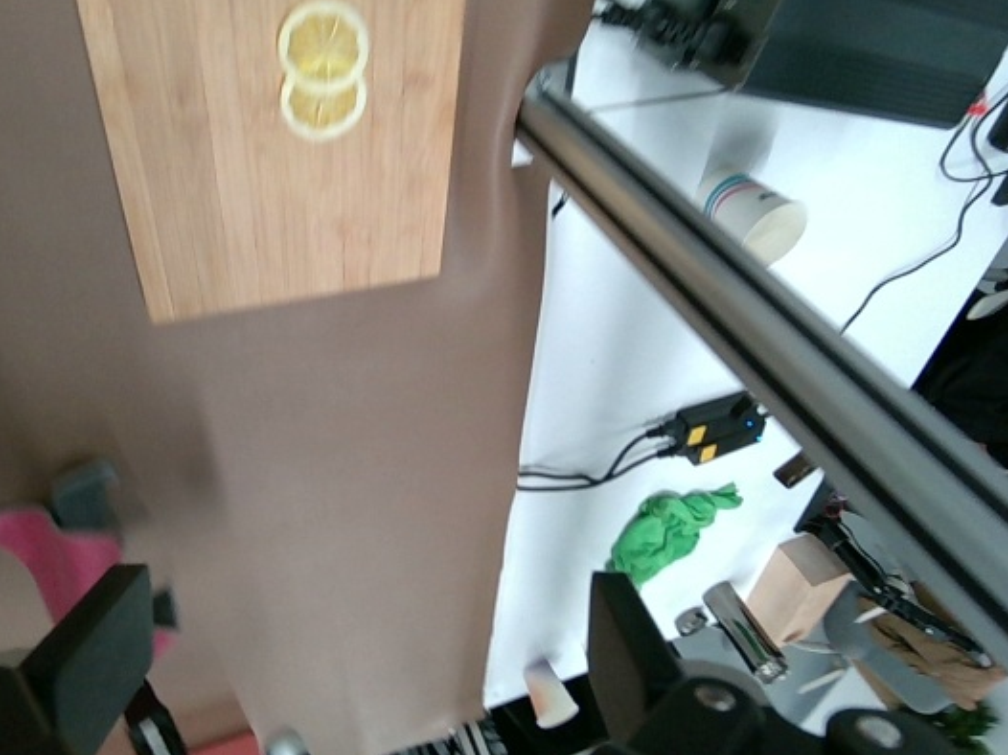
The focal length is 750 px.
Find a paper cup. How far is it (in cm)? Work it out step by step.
Position in the image: (752, 211)
Endpoints: (700, 187), (795, 241)
Apparent size = √((795 − 700)² + (241 − 187)²) = 109 px
Real size ≈ 9.9 cm
Distance = focal length × real size / apparent size = 750 × 9.9 / 109 = 68.1 cm
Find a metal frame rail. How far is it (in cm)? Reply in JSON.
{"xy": [757, 324], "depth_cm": 37.7}
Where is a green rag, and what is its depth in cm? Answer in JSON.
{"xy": [671, 529], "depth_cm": 110.4}
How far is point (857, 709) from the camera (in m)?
0.10
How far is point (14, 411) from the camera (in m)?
0.58
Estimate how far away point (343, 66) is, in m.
0.49
